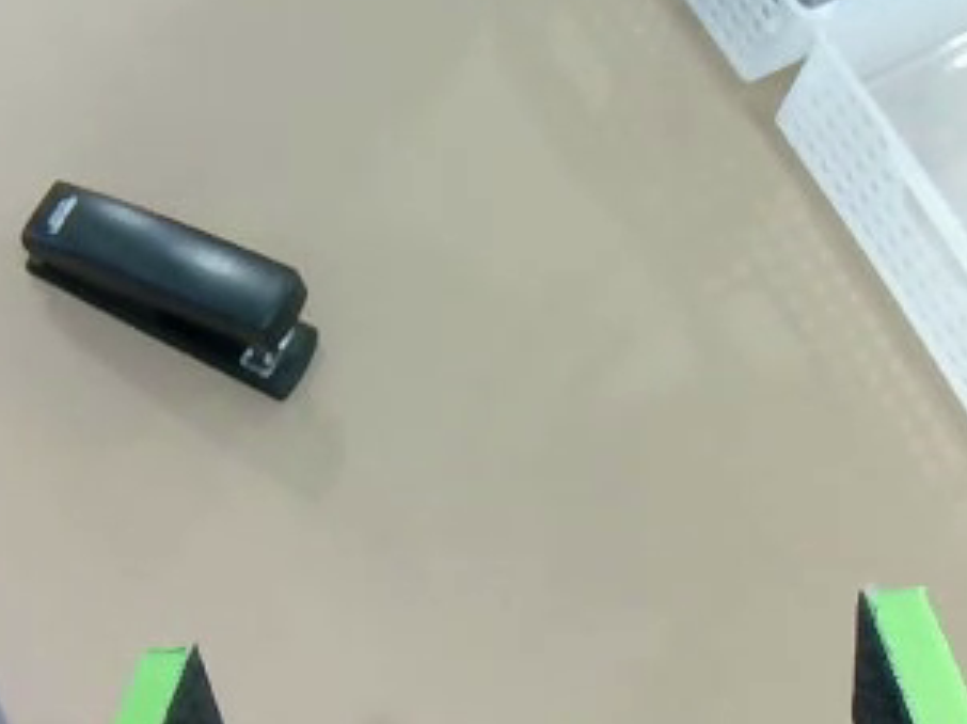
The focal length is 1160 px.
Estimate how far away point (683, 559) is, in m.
0.460
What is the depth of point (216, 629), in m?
0.419
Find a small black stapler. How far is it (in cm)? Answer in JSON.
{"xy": [225, 302], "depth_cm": 40.4}
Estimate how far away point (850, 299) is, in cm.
51.7
